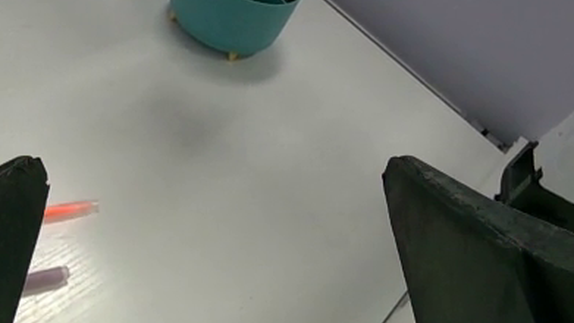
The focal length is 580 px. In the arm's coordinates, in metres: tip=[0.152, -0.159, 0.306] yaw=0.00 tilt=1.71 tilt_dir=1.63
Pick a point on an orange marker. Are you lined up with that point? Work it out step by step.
Orange marker: at (63, 212)
Where the gripper would land if it went straight down: below the picture
Gap right in the picture: about -0.027 m
Gap up in the picture: about 0.186 m
Picture right, in the arm's axes = (cos(yaw), sin(yaw)) = (cos(0.00), sin(0.00)) = (1.000, 0.000)
Picture up, in the arm's axes = (-sin(yaw), cos(yaw)) = (0.000, 1.000)
Move = gap right * picture right + gap up * picture up = -0.027 * (1.000, 0.000) + 0.186 * (0.000, 1.000) = (-0.027, 0.186) m
Goal = tip + move = (0.152, -0.159) + (-0.027, 0.186) = (0.125, 0.027) m
Length of the move = sqrt((-0.027)^2 + 0.186^2) = 0.188 m
Lined up (within 0.02 m)? 0.188 >= 0.02, so no
